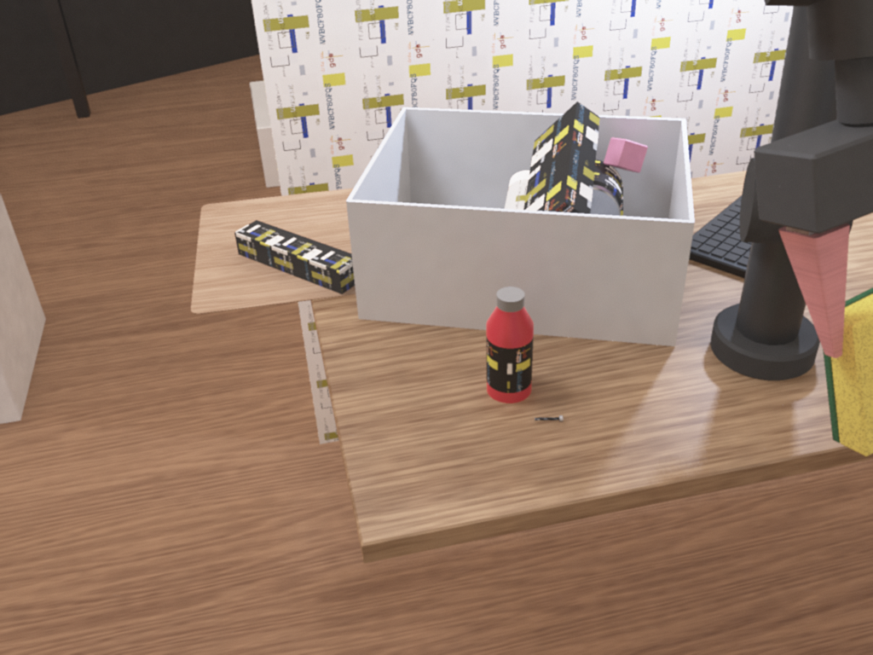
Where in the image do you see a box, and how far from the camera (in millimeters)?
(564, 164), 1042 millimeters

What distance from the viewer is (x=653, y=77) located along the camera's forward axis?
169.9 centimetres

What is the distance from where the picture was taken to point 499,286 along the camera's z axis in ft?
3.457

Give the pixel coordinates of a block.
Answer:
(625, 154)

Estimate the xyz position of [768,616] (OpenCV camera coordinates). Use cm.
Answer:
(61.9, 53.8, 161.2)

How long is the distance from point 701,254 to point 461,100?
24.86 inches

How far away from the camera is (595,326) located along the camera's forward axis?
1059mm

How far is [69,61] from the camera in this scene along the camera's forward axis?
143.68 inches

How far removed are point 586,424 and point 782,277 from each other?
0.265 m

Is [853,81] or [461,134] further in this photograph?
[461,134]

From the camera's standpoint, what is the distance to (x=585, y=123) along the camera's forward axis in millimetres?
1087

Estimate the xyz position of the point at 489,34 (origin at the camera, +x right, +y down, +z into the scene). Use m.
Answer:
(0.097, -0.534, 1.577)

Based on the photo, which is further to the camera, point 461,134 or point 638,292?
point 461,134

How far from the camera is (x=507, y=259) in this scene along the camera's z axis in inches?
40.52

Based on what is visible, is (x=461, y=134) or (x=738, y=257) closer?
(x=738, y=257)

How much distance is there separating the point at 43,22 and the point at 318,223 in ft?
10.205

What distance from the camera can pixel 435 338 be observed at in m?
1.086

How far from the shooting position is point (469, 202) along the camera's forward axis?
1328 mm

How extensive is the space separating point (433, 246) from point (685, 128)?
0.401 meters
